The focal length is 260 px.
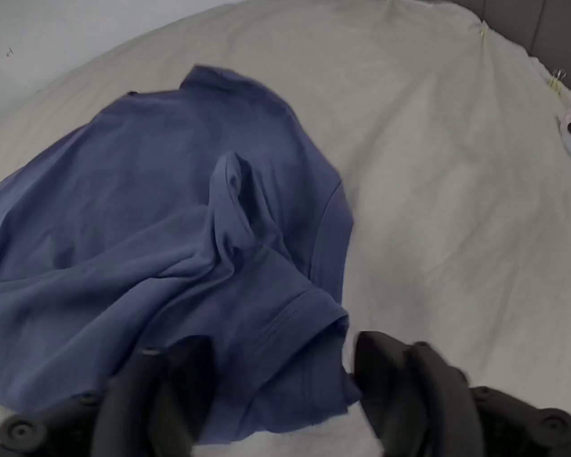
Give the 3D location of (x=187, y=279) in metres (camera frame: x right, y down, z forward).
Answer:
(-0.055, 0.029, 0.136)

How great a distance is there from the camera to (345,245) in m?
0.14

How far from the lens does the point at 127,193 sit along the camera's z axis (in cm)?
17.6

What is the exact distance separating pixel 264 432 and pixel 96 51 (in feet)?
4.00

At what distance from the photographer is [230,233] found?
0.475 feet

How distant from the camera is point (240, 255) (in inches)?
5.67

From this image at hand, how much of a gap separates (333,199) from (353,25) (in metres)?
0.38

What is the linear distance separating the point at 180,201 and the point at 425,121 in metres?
0.21

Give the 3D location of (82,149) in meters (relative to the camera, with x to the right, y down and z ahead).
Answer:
(-0.209, -0.080, 0.201)

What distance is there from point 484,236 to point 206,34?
553mm

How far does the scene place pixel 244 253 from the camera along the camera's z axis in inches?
5.69

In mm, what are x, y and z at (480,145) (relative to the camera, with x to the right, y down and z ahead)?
(166, -70, 169)

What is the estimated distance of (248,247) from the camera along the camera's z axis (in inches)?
5.72

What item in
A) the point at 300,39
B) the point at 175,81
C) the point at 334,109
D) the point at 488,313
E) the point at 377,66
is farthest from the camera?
the point at 300,39

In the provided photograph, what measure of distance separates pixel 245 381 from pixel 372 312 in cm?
7.3

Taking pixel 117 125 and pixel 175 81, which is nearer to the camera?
pixel 117 125

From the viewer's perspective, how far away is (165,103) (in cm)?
21.0

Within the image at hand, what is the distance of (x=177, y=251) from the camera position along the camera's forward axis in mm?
149

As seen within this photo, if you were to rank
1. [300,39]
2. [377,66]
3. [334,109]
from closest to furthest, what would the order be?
[334,109] → [377,66] → [300,39]

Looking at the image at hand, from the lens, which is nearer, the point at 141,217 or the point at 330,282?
the point at 330,282

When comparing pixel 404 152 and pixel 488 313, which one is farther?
pixel 404 152

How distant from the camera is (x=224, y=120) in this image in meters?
0.20

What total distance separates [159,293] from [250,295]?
5.4 centimetres
